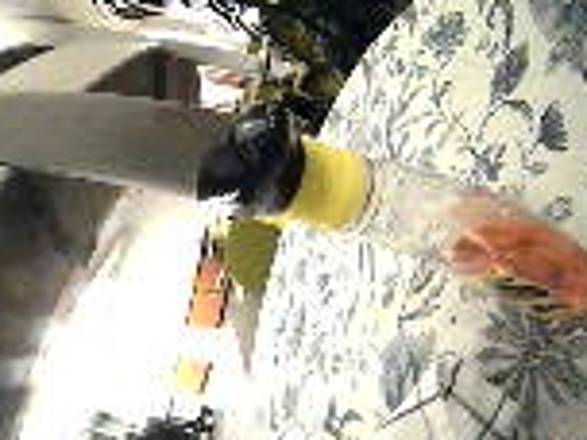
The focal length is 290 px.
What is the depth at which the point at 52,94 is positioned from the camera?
4.753 feet

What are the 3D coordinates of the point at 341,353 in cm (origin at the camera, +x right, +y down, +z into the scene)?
(7.6, 17.9, 39.6)

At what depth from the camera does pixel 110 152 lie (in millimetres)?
1597

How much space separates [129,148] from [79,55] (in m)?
2.642

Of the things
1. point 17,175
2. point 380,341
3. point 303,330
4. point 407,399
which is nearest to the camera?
point 407,399

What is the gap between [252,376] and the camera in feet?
2.316

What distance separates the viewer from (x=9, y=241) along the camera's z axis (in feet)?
4.782

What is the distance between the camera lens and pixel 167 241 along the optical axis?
14.804 ft

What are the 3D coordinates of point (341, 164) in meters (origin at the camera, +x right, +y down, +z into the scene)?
(0.018, -0.020, 0.111)

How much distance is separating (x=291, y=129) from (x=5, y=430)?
136.06 inches

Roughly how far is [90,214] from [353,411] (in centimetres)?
333.5

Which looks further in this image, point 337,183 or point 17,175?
point 17,175

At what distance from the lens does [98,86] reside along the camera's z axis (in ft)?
8.051

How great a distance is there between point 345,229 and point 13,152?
2266mm

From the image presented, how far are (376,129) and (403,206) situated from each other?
0.404 metres

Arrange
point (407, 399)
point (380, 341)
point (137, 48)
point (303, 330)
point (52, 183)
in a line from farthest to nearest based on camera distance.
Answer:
point (137, 48)
point (52, 183)
point (303, 330)
point (380, 341)
point (407, 399)

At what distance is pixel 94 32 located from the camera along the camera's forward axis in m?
3.815

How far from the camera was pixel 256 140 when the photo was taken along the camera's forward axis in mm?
94

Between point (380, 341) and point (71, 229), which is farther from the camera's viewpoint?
point (71, 229)

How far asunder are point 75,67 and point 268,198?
3.859 metres

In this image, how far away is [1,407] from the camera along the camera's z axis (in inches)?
52.48

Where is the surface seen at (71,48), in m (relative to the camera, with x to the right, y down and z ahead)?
(-2.744, -2.608, 3.028)

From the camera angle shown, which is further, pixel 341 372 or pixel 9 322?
pixel 9 322
